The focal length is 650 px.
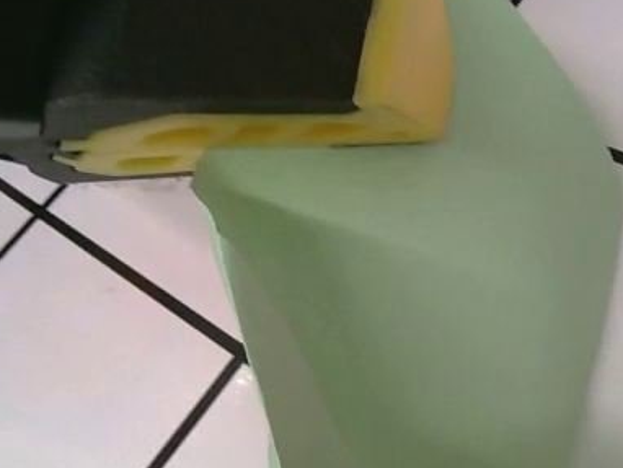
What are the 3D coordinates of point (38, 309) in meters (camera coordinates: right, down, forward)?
(-0.085, 0.024, 0.207)

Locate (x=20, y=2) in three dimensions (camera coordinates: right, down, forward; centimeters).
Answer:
(-3.2, -2.5, 7.6)

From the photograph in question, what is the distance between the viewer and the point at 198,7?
7.5cm

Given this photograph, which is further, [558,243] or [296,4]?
[558,243]

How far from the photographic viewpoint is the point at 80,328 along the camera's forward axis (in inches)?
7.77

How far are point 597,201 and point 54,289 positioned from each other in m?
0.164

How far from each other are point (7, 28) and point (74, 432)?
13.4 cm

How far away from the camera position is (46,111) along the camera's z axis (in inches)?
2.96

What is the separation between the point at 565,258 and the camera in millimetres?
156

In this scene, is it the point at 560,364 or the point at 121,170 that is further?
the point at 560,364

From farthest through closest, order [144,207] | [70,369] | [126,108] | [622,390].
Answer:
[144,207] > [70,369] > [622,390] > [126,108]

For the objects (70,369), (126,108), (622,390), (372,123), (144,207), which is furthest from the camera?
(144,207)

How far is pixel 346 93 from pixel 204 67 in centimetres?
1.8

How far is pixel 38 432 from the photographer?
183mm

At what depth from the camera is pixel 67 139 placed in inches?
3.15

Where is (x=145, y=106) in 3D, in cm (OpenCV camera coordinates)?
(-1.8, -1.4, 7.3)

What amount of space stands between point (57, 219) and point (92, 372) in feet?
0.204

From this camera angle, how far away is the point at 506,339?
0.487 ft

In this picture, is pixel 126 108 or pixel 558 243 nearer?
pixel 126 108

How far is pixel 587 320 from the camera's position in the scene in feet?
0.489

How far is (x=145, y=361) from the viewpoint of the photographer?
18.4 centimetres

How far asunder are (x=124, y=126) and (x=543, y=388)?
0.111m

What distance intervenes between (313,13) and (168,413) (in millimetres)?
124
